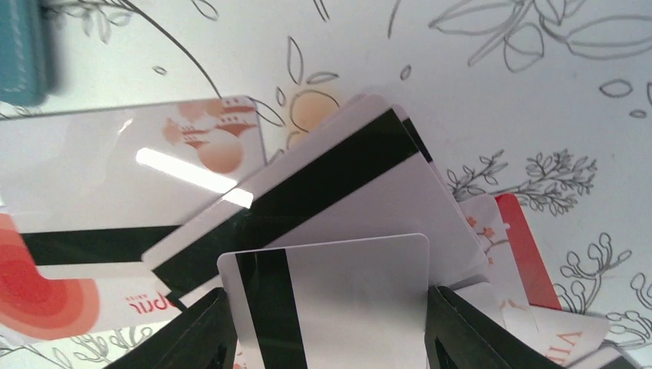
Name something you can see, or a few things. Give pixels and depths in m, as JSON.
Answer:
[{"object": "pale credit card", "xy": [338, 300], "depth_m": 0.092}, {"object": "red card", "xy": [527, 250], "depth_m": 0.092}]

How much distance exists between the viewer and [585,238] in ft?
0.292

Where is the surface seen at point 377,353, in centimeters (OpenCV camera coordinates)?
(1.5, 5.1, 10.1)

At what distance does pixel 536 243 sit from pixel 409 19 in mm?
69

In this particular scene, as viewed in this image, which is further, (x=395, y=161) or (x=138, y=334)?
(x=138, y=334)

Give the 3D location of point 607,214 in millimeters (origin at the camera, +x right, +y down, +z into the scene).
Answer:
(74, 7, 86)

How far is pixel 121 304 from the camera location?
4.55 inches

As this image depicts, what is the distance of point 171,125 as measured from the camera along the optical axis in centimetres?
8.9

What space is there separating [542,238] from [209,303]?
9.0 cm

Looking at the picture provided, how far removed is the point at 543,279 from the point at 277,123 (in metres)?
0.087

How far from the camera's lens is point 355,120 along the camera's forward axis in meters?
0.081

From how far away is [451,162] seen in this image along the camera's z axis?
3.34 inches

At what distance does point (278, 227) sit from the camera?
9.3 centimetres

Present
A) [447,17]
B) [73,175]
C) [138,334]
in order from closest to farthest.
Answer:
[447,17] → [73,175] → [138,334]

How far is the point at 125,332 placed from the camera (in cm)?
12.2

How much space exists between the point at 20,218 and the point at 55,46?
5.9 cm

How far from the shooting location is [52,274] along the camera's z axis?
11.3cm

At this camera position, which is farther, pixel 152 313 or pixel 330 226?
pixel 152 313
